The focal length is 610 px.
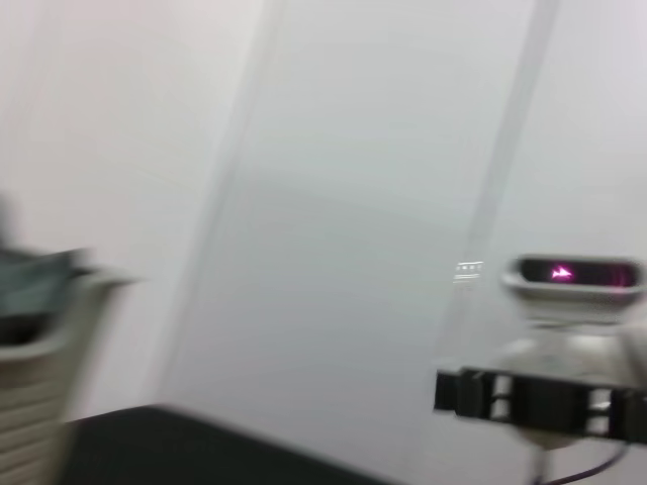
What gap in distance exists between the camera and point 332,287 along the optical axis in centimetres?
87.6

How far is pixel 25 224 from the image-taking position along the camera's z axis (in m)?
0.645

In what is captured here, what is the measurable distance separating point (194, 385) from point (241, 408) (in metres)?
0.076

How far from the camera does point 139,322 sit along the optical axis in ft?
2.971

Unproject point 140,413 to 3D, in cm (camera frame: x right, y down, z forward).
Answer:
(-25.4, 24.3, 89.3)

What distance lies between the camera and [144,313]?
2.982 feet

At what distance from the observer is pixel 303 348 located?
2.860 ft

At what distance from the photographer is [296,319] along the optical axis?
2.878 ft

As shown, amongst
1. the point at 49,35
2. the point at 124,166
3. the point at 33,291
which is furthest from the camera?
the point at 124,166

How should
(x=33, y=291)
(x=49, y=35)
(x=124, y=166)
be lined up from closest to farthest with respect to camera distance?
(x=33, y=291), (x=49, y=35), (x=124, y=166)

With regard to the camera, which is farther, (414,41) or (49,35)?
(414,41)

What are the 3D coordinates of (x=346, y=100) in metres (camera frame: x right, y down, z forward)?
(0.043, -0.213, 0.905)

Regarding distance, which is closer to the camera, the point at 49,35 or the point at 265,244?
the point at 49,35

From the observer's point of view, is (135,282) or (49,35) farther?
(135,282)

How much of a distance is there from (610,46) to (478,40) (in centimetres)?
17.7

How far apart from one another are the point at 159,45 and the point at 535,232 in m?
0.556

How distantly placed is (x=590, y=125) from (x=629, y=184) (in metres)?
0.095

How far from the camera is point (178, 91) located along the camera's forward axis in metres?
0.854

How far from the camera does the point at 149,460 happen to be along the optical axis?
27.82 inches

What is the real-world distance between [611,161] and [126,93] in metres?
0.641

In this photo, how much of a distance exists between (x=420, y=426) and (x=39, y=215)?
54.8 cm

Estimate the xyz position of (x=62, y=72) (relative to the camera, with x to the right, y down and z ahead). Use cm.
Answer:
(-26.3, -18.0, 64.4)

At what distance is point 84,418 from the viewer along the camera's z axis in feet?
2.680
